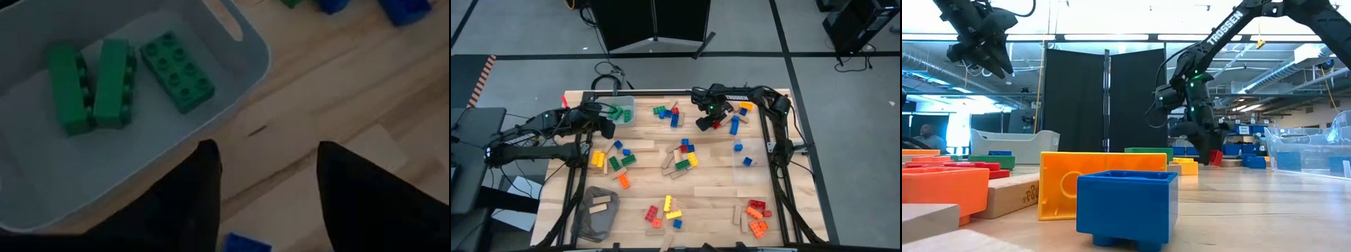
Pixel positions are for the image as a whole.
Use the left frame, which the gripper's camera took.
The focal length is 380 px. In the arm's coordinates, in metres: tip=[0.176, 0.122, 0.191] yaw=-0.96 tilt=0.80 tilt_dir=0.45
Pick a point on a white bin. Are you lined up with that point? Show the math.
White bin: pixel (226, 88)
Going straight down, the gripper lands at: (211, 229)
Error right in the picture ≈ 0.009 m
Error up in the picture ≈ 0.116 m
Picture right, in the arm's axes = (cos(yaw), sin(yaw)) = (cos(-0.96), sin(-0.96)) = (0.574, -0.819)
Picture up, in the arm's axes = (-sin(yaw), cos(yaw)) = (0.819, 0.574)
Move = error right * picture right + error up * picture up = 0.009 * (0.574, -0.819) + 0.116 * (0.819, 0.574) = (0.100, 0.059) m
New position = tip + move = (0.176, 0.122) + (0.100, 0.059) = (0.276, 0.181) m
Length of the move = sqrt(0.100^2 + 0.059^2) = 0.116 m
Lined up (within 0.02 m)? 0.116 >= 0.02, so no
